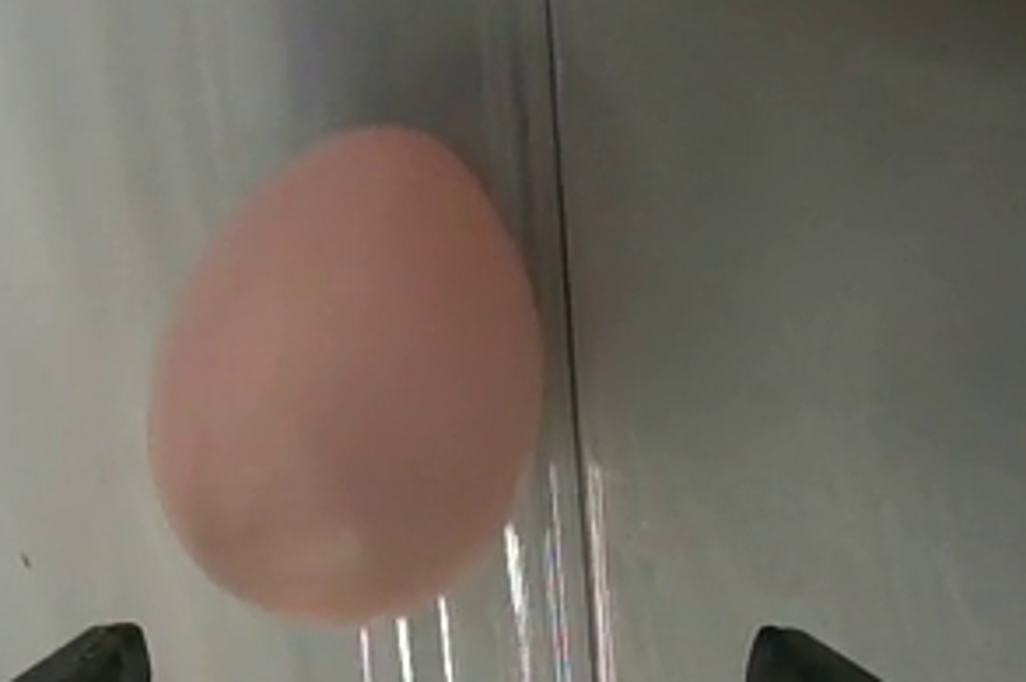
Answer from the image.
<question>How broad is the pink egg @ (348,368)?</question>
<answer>About 4.4 centimeters.</answer>
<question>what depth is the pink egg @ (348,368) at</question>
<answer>Looks like 14.5 centimeters.</answer>
